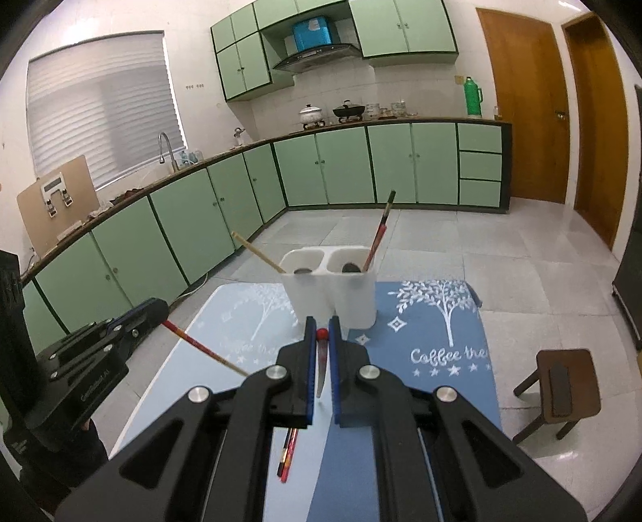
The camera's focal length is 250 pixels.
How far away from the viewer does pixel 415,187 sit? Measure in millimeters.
1912mm
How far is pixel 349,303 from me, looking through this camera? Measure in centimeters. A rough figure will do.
38cm
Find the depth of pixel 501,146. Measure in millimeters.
1383mm
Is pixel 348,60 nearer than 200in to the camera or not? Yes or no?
Yes
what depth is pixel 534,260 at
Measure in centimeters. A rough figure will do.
113cm
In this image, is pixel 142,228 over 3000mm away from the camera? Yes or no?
No
